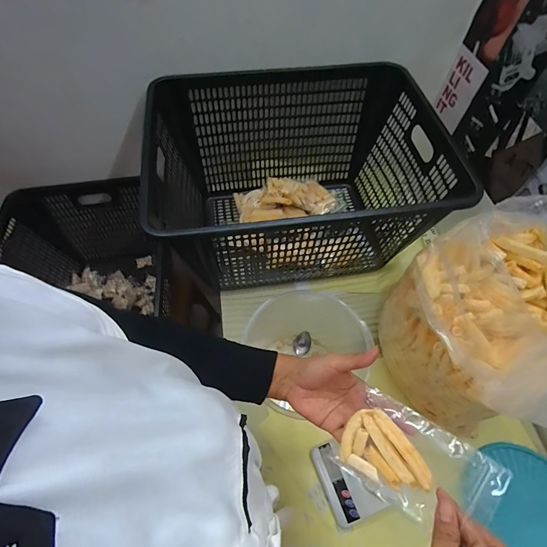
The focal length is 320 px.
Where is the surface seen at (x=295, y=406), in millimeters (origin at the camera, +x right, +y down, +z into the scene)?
(29, 171, 412)

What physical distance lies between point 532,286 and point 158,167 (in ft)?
2.26

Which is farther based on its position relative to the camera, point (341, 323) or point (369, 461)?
point (341, 323)

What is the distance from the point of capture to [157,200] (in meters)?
0.72

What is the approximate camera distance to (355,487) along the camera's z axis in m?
0.57

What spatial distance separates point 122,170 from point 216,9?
0.47m

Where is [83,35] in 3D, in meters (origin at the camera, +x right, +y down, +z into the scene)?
(-0.368, -0.460, 0.617)

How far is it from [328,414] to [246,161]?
0.70 meters

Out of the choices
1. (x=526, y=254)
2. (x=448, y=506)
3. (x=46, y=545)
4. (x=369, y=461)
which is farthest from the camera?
(x=526, y=254)

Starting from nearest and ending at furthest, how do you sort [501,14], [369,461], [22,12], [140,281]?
[369,461] → [22,12] → [501,14] → [140,281]

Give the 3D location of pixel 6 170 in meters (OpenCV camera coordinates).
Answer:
(-0.693, -0.268, 0.829)

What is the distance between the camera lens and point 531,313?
43.9cm

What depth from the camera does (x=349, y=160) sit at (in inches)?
36.26

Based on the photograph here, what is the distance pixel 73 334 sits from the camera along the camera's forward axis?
0.22 m

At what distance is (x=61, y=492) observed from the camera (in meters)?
0.16

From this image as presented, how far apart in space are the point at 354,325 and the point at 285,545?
41.4 centimetres

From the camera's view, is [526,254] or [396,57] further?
[396,57]

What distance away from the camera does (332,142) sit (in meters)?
0.87

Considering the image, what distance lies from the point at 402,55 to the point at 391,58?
0.03 meters

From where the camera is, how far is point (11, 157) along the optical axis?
813 mm

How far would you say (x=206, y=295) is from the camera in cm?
118.5

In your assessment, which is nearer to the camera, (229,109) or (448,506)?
(448,506)

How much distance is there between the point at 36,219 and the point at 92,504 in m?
1.03
